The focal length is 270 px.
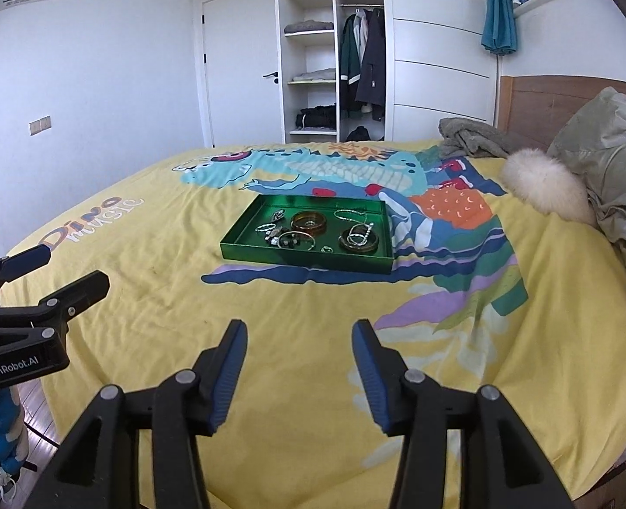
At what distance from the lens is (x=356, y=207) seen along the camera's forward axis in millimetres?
610

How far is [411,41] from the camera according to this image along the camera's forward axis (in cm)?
117.6

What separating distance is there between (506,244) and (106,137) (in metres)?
2.319

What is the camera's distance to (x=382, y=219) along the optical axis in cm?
58.1

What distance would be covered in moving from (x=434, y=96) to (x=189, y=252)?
64.75 inches

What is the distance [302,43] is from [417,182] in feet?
5.776

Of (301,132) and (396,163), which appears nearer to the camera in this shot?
(396,163)

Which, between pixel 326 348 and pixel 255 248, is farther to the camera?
pixel 255 248

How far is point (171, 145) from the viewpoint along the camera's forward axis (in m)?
2.124

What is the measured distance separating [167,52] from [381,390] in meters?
2.831

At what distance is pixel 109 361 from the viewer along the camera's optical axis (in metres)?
0.282

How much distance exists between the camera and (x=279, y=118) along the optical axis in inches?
88.40

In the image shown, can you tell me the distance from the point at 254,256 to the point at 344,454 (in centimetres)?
34.4

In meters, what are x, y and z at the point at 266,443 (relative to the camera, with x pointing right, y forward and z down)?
(-0.044, 0.216, 0.189)

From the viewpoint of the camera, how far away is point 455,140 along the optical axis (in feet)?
2.739

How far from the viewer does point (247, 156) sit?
109.6cm

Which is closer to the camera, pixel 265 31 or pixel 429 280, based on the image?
pixel 429 280

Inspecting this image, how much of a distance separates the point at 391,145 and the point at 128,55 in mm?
2142

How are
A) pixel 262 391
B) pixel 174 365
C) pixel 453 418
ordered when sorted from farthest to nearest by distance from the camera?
pixel 174 365, pixel 262 391, pixel 453 418

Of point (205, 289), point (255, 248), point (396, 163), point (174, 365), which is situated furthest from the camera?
point (396, 163)

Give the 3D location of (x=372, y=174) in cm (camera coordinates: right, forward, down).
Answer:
(19.4, 82.3, -25.7)

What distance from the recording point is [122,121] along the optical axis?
152.5cm

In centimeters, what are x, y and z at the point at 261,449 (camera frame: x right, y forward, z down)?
(-4.9, 21.1, 19.3)
